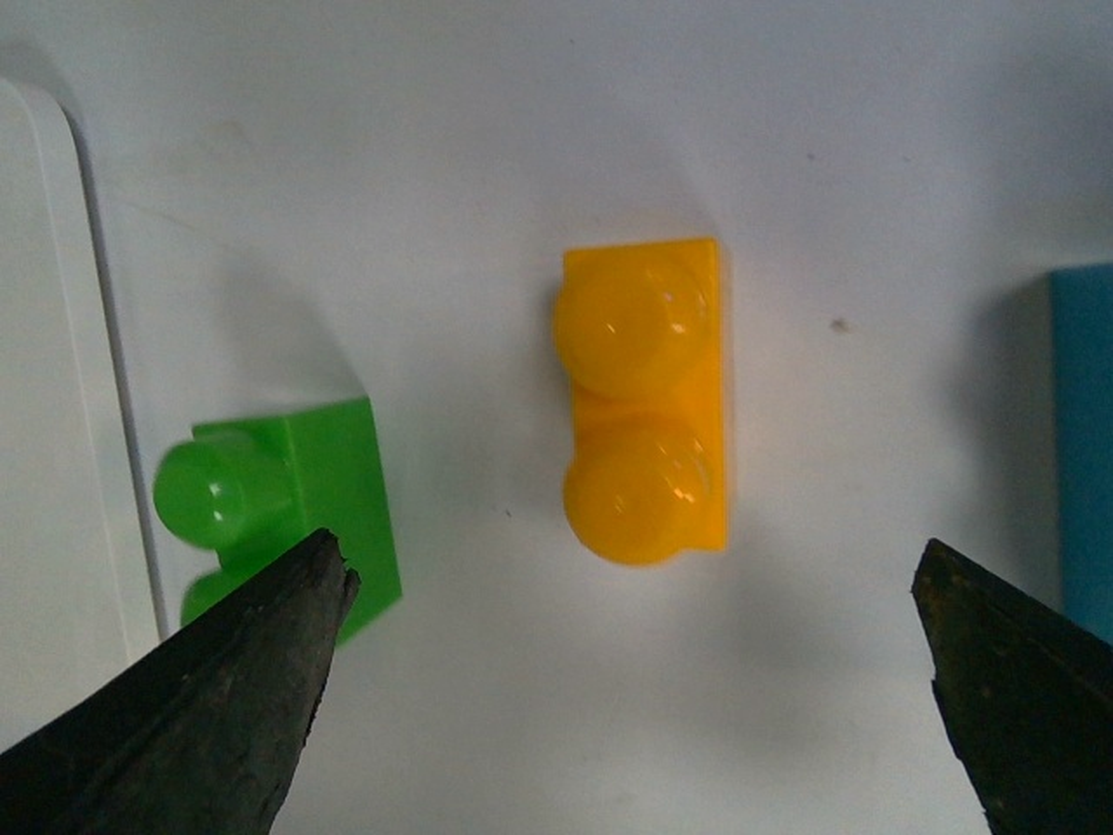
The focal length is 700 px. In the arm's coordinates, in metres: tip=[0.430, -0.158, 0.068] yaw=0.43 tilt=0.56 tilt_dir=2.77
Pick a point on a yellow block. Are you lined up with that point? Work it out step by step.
Yellow block: at (639, 308)
Spot straight below the gripper: (680, 503)
Gap right in the picture ≈ -0.008 m
Gap up in the picture ≈ 0.037 m
Picture right, in the arm's axes = (cos(yaw), sin(yaw)) = (cos(0.43), sin(0.43)) = (0.909, 0.417)
Picture up, in the arm's axes = (-sin(yaw), cos(yaw)) = (-0.417, 0.909)
Move = gap right × picture right + gap up × picture up = -0.008 × (0.909, 0.417) + 0.037 × (-0.417, 0.909) = (-0.023, 0.030) m
New position = tip + move = (0.430, -0.158) + (-0.023, 0.030) = (0.407, -0.128) m
Length of the move = √((-0.023)² + 0.030²) = 0.038 m
Lined up (within 0.02 m)? 0.038 ≥ 0.02, so no
